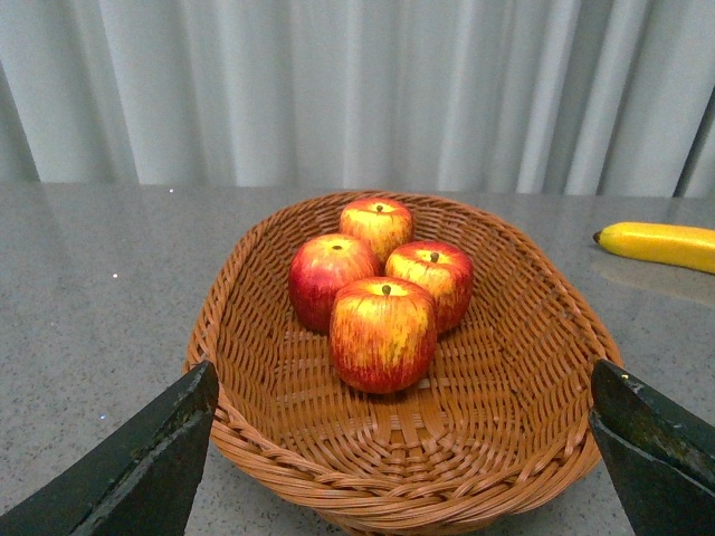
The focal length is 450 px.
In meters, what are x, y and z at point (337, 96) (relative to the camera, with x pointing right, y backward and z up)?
(-0.027, -0.624, 0.250)

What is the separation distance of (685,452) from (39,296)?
473mm

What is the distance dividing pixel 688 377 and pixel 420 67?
0.487 meters

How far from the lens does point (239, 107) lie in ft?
2.042

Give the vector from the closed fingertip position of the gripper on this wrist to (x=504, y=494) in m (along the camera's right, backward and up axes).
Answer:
(0.044, -0.058, -0.058)

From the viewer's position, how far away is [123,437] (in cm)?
7.3

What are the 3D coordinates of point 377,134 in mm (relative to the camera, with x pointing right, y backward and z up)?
(29, -644, 202)

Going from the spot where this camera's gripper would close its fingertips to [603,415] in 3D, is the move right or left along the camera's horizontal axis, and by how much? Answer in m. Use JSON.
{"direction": "right", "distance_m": 0.043}

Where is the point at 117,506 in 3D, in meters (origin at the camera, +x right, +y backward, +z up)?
(-0.035, -0.064, -0.034)

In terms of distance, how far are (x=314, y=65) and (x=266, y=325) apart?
441mm

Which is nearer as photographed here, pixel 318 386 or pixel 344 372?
pixel 344 372

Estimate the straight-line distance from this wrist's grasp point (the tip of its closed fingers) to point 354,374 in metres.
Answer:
0.165

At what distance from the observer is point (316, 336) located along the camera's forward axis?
1.100 feet

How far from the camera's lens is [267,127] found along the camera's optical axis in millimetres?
645

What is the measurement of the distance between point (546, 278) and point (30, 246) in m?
0.528

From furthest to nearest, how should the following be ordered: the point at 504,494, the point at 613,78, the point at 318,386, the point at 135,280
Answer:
1. the point at 613,78
2. the point at 135,280
3. the point at 318,386
4. the point at 504,494

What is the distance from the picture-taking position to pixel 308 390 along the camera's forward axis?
0.284 m

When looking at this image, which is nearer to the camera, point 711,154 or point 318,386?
point 318,386

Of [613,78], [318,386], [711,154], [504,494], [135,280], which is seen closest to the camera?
[504,494]

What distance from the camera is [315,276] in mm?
311

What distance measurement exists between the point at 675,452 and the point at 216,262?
433mm

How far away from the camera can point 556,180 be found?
26.45 inches

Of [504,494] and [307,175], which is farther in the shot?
[307,175]

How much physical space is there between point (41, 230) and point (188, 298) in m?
0.267

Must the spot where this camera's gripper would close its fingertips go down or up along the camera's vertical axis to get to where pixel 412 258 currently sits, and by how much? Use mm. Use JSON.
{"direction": "up", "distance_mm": 33}

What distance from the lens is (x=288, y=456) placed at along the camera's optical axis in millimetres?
173

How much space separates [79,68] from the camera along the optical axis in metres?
0.633
